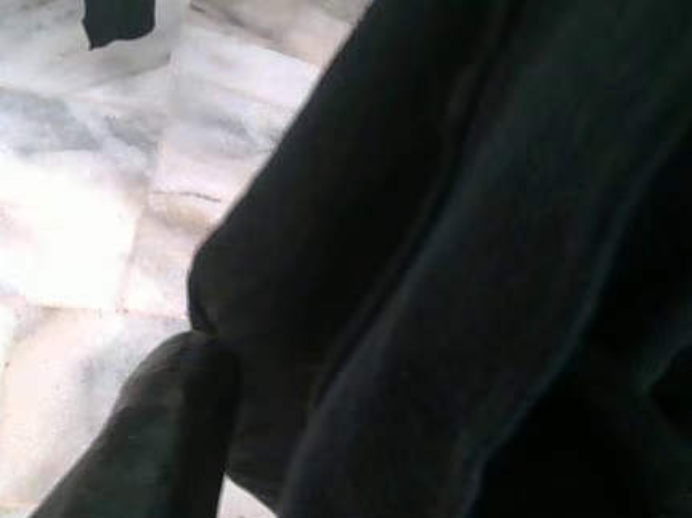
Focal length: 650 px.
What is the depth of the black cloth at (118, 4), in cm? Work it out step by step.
Real size ≈ 8.7 cm
Endpoints: (85, 4), (154, 4)
Size in the image = 154 - 85 = 69 px
Depth = focal length * real size / size in the image = 650 * 8.7 / 69 = 82.0 cm
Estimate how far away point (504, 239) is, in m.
0.062
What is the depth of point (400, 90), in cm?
7.9
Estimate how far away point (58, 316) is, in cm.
79.1
